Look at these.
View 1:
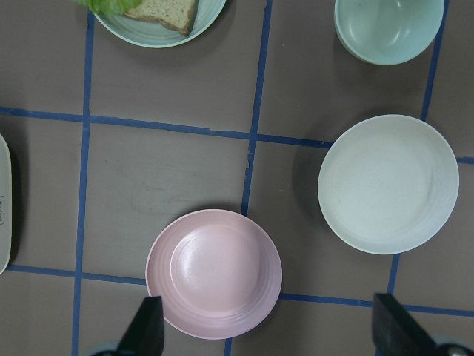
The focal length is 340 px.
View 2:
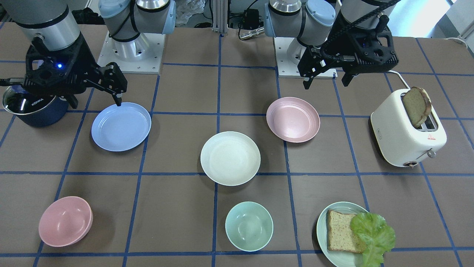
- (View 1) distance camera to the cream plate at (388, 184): 51.0 centimeters
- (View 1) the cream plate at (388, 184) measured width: 20.0 centimeters
